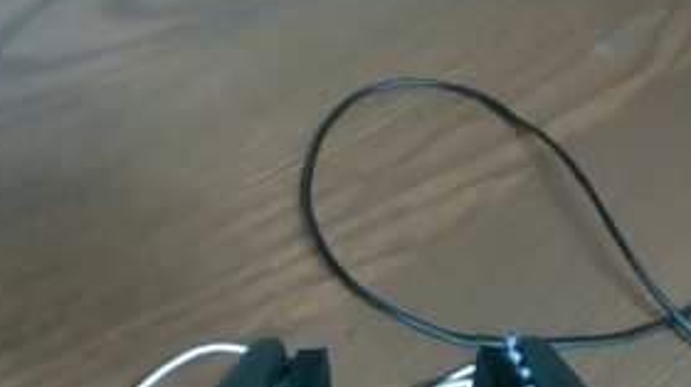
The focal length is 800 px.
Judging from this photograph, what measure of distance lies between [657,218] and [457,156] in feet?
0.43

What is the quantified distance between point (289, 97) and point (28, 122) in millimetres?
153

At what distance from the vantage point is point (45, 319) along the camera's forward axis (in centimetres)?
42.4

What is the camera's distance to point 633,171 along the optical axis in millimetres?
506

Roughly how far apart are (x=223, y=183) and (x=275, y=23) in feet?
0.41

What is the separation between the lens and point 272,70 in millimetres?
516

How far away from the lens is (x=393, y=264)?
459 millimetres

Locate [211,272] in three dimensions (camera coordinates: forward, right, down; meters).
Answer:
(0.445, -0.071, 0.041)

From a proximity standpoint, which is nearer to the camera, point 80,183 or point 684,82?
point 80,183

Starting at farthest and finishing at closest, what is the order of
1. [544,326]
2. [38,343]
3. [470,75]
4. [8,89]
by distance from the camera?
1. [470,75]
2. [8,89]
3. [544,326]
4. [38,343]

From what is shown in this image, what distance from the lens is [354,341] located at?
0.43 meters

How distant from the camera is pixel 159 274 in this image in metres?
0.44

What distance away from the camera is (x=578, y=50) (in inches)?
21.76

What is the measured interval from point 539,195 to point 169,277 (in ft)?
0.73

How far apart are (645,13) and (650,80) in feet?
0.21

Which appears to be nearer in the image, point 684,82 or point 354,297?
point 354,297

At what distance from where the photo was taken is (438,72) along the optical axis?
52.9 cm

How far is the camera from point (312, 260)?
0.45 m

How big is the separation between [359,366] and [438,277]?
0.07 metres

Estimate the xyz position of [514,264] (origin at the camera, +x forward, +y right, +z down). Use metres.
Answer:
(0.466, 0.098, 0.041)

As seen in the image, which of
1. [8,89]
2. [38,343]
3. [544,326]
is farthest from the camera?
[8,89]

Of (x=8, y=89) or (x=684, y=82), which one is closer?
(x=8, y=89)

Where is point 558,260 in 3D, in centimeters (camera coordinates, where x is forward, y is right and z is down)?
(47.0, 12.6, 3.8)
